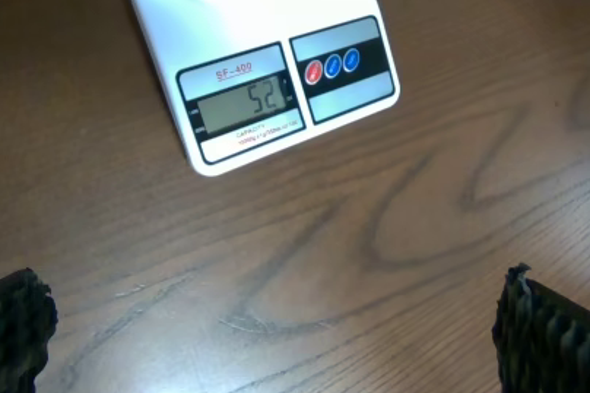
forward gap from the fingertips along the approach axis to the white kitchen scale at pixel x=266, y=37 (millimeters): 209
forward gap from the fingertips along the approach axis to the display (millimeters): 189
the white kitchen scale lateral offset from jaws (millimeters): 7 to the left
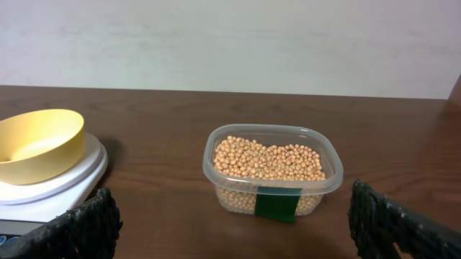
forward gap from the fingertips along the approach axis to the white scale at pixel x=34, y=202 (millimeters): 141
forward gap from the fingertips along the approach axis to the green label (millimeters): 138
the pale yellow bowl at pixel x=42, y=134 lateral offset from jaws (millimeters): 269 to the left
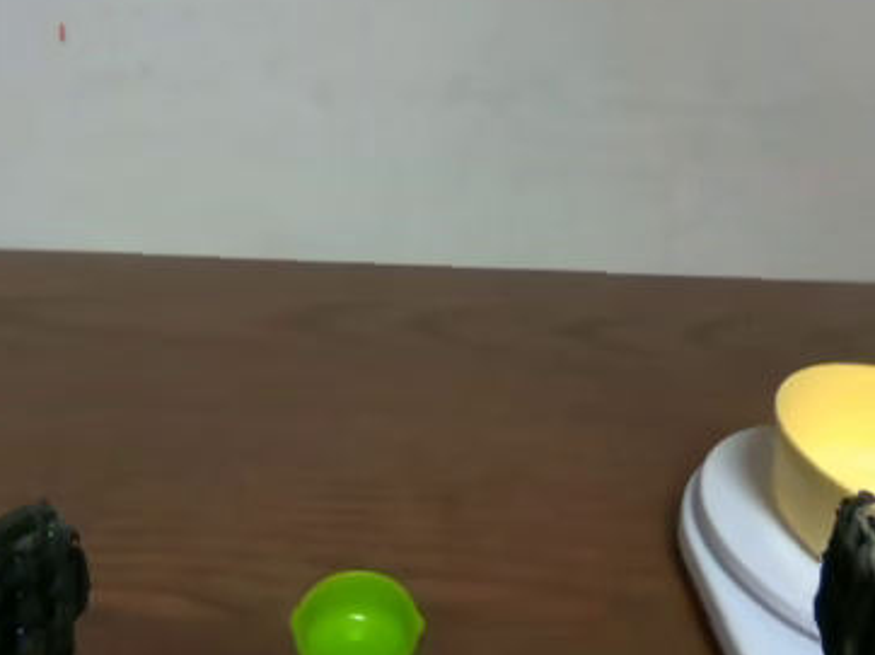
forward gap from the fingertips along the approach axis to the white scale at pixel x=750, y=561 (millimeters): 168
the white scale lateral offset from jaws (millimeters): 121 to the right
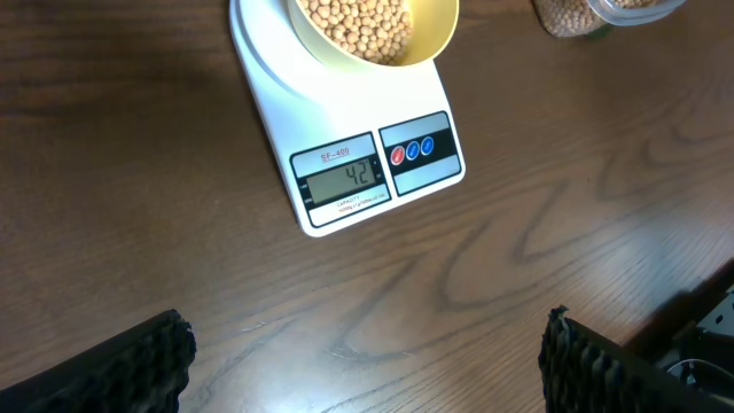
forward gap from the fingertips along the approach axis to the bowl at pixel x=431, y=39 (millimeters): 214
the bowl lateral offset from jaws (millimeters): 43 to the right
